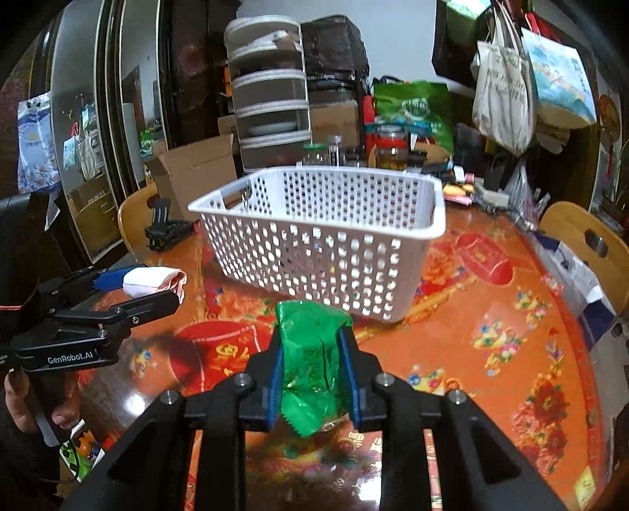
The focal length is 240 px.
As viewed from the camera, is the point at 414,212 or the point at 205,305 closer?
the point at 205,305

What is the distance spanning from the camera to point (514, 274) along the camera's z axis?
30.2 cm

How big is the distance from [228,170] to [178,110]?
63.0cm

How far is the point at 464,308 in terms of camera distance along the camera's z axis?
26.4 cm

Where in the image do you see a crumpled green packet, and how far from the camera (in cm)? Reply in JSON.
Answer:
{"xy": [311, 366], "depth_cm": 10.1}

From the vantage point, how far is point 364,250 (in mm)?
201

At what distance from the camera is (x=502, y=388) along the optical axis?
0.167m

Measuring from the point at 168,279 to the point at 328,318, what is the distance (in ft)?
0.395

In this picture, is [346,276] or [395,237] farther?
[346,276]

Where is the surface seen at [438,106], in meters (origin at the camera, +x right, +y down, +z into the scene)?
(0.609, -0.787, 0.844)

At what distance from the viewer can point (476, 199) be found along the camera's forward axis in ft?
1.708

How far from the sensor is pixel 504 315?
0.241 m

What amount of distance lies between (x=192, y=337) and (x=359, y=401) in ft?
0.841

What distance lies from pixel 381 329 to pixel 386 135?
57.5 centimetres

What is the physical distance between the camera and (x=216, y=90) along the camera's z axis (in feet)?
3.319

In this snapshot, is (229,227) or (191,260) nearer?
(229,227)

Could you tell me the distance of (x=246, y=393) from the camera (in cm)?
7.0

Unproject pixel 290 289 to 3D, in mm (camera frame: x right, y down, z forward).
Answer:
(-26, 23, 287)
